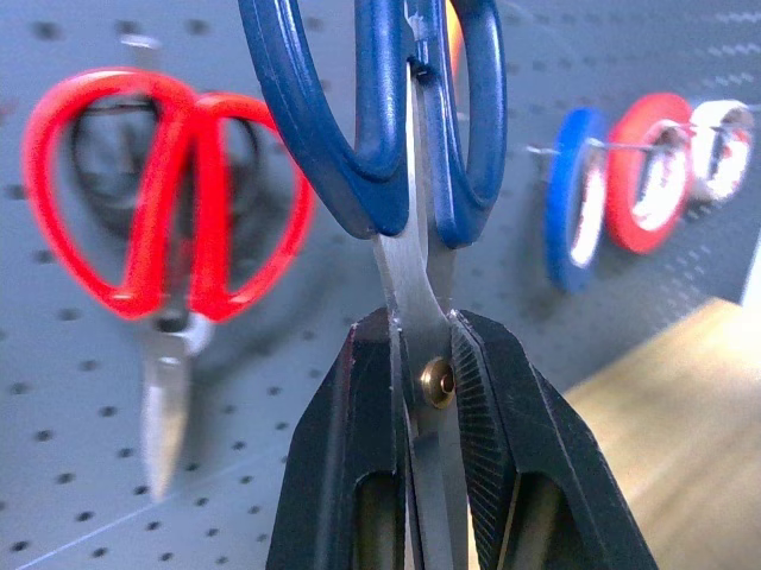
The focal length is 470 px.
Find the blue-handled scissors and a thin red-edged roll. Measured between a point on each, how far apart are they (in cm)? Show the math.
Blue-handled scissors: pixel (429, 418), depth ~ 9.5 cm
Thin red-edged roll: pixel (648, 189), depth ~ 37.3 cm
Gap across the image ~ 23.2 cm
Depth gap = 37.3 - 9.5 = 27.8 cm
Distance = sqrt(gap across the image**2 + depth gap**2) = sqrt(23.2**2 + 27.8**2) = 36.2 cm
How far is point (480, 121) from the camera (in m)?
0.125
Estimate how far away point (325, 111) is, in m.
0.075
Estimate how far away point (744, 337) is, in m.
0.494
